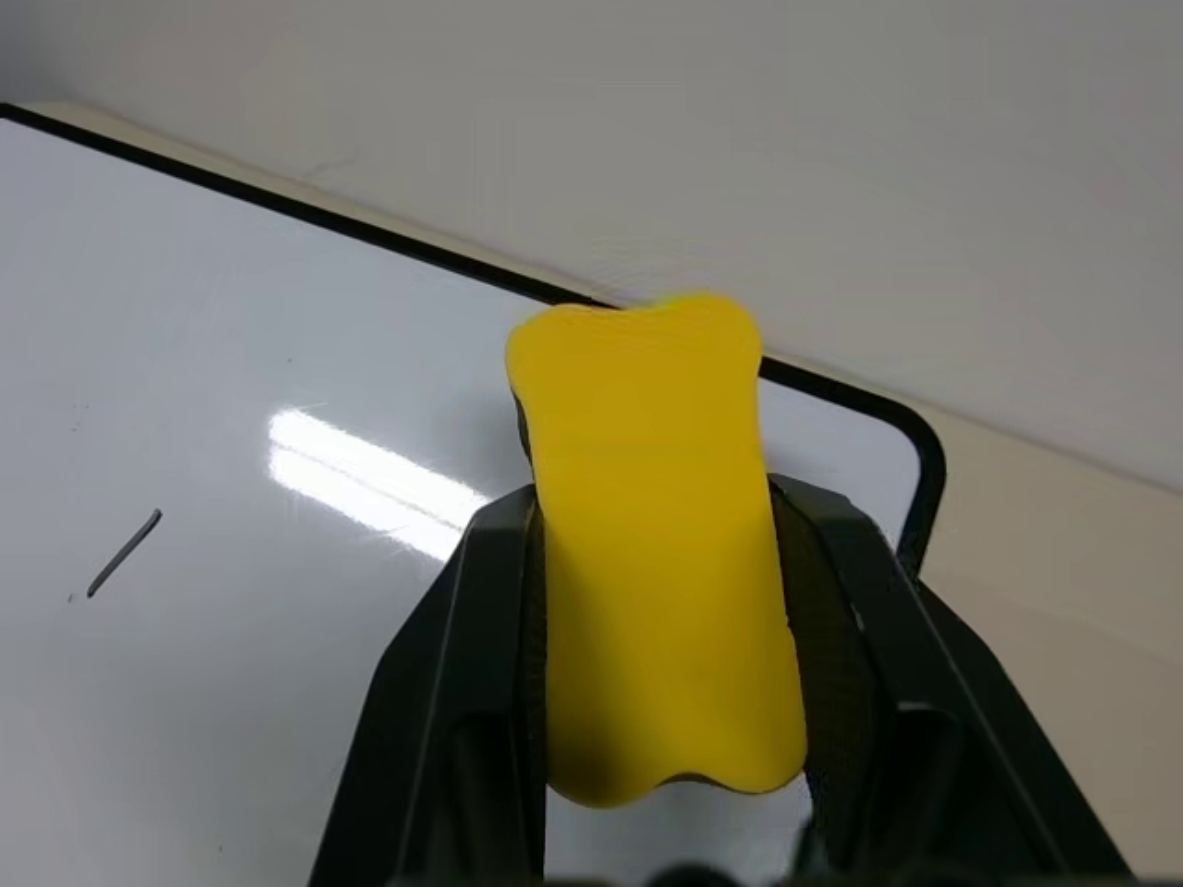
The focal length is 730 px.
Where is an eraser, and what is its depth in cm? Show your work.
Position in the image: (647, 538)
Edge pixels: (631, 309), (681, 777)
Size in the image = √((681 − 631)² + (777 − 309)²) = 471 px
Physical size ≈ 6.4 cm
Depth = focal length × physical size / size in the image = 730 × 6.4 / 471 = 9.9 cm
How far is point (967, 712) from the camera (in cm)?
6.3
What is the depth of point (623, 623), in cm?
8.8
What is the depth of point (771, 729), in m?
0.083
